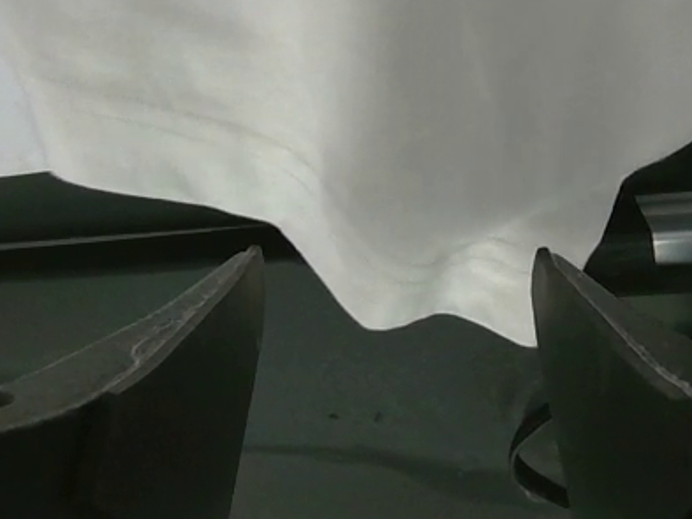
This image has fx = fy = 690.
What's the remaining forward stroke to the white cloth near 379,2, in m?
Approx. 0.051 m.
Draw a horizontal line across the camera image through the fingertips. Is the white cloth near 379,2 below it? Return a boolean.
False.
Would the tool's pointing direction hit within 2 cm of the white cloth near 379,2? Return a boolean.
False
